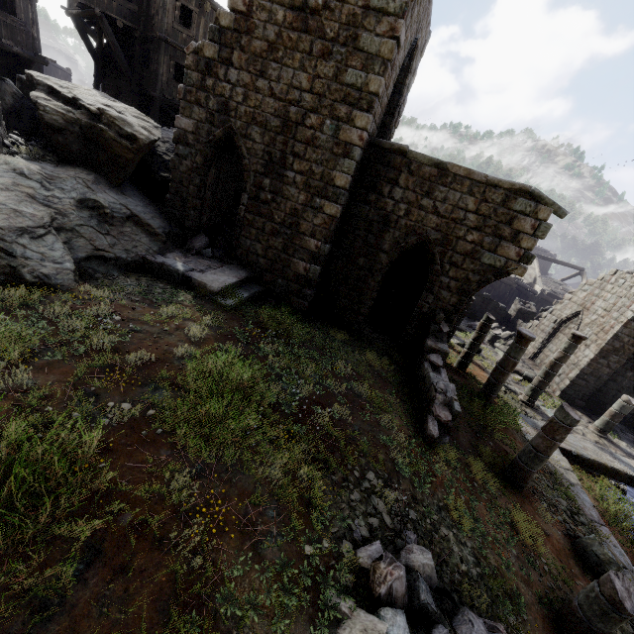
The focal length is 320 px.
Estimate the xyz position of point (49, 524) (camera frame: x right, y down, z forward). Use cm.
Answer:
(-257, 199, 304)

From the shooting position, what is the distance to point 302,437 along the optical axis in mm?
5781

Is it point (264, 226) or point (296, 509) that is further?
point (264, 226)

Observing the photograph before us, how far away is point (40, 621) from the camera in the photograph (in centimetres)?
259

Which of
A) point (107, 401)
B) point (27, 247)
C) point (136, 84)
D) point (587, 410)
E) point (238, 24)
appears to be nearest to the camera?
point (107, 401)

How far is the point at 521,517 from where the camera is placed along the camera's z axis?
7188 millimetres

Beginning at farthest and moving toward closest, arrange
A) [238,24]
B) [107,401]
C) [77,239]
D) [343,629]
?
[238,24]
[77,239]
[107,401]
[343,629]

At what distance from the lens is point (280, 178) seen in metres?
9.91

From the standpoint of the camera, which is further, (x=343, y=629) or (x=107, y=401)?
(x=107, y=401)

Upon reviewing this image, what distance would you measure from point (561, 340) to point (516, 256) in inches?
542

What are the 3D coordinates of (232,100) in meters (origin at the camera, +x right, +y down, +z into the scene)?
(-2.56, -6.54, 9.58)

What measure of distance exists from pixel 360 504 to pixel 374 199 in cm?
871

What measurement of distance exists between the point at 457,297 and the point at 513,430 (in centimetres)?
576

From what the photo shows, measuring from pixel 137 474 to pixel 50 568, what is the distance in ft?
3.54

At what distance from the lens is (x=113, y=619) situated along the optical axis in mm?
2811

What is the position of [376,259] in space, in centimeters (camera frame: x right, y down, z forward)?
(207, -200, 1096)

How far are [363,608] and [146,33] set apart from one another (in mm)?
26525

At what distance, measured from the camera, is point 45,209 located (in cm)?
762

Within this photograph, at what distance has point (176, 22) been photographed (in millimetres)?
17656

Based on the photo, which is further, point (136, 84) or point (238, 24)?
point (136, 84)

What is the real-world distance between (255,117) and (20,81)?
395 inches

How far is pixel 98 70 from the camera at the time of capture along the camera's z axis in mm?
23000

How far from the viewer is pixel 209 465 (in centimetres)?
435
